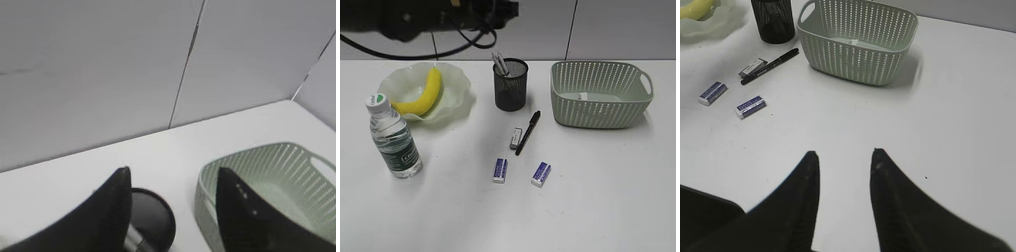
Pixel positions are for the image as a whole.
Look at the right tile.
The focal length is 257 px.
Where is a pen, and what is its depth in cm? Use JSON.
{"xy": [768, 66], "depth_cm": 50.2}
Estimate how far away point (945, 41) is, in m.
0.588
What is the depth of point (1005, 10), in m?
0.600
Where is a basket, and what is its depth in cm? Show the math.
Position in the image: (858, 57)
Opposite edges: (797, 22), (908, 53)
Size in pixels = sqrt((908 - 797)^2 + (53 - 22)^2) = 115 px
Physical size ≈ 20.1 cm
Depth = focal length * physical size / size in pixels = 257 * 20.1 / 115 = 44.9 cm
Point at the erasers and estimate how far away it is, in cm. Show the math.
Position in the image: (750, 105)
Opposite edges: (737, 114), (763, 100)
Size in pixels = sqrt((763 - 737)^2 + (114 - 100)^2) = 30 px
Physical size ≈ 4.7 cm
Depth = focal length * physical size / size in pixels = 257 * 4.7 / 30 = 40.3 cm
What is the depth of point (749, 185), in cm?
35.5
